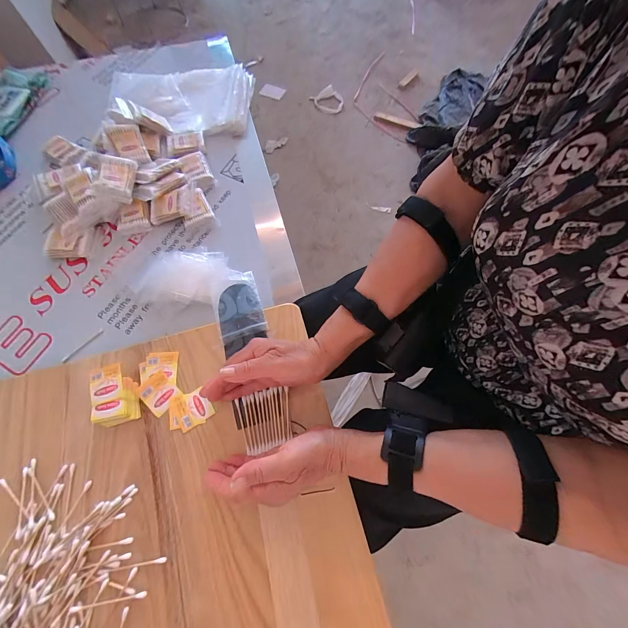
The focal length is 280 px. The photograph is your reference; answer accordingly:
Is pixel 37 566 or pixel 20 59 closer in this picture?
pixel 37 566

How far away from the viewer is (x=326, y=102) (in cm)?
130.7

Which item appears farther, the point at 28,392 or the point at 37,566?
the point at 28,392

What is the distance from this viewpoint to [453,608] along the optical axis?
26.73 inches

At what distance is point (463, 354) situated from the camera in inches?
12.70

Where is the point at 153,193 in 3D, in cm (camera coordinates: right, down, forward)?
(-28.1, -21.1, 49.9)

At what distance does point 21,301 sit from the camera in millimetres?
470

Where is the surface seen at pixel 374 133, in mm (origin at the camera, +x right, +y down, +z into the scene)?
(261, -777, 1228)

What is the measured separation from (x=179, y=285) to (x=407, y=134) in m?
1.21

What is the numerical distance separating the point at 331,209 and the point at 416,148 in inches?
18.42

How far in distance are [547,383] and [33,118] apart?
1.02m

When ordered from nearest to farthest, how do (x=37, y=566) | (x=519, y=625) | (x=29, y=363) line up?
(x=37, y=566) → (x=29, y=363) → (x=519, y=625)

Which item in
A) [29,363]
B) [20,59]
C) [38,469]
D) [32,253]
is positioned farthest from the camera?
[20,59]

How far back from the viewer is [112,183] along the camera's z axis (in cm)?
48.0

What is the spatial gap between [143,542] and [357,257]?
947mm

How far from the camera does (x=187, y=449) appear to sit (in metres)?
0.34

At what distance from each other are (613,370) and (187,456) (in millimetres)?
387

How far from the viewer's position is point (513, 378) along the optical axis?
28.7cm

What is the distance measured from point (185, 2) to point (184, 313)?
2.29m

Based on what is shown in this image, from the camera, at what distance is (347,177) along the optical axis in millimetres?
1175

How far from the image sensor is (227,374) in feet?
0.98

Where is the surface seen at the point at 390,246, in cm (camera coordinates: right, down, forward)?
(8.1, -7.1, 30.2)

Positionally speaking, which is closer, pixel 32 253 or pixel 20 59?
pixel 32 253
